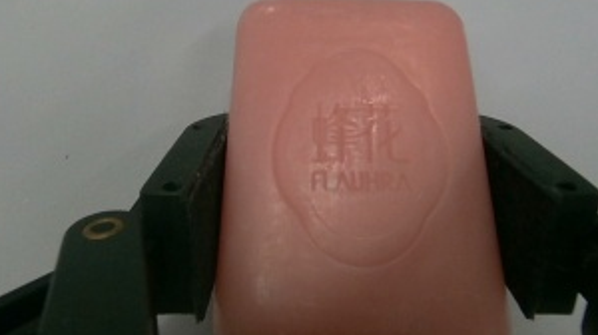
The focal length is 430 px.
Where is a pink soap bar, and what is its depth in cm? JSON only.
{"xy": [361, 278], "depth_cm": 7.1}
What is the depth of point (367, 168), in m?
0.08
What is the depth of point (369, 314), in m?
0.07
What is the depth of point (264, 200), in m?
0.08
